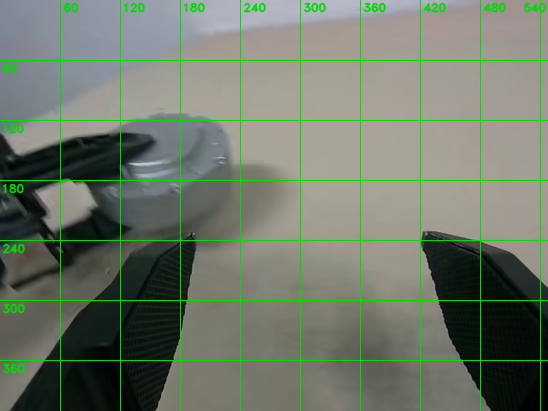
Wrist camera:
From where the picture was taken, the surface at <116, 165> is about 18.0 cm away.
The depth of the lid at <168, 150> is 18.8 cm.
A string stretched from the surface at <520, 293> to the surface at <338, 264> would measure 11.9 cm.
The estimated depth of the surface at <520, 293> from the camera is 6.3 cm.
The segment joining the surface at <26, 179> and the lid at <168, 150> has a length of 6.9 cm.
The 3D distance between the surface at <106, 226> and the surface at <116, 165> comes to 4.0 cm.
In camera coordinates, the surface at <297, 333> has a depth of 15.5 cm.
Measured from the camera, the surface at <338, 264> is 18.1 cm away.
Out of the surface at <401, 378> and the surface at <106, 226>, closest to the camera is the surface at <401, 378>.
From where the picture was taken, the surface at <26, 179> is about 16.4 cm away.
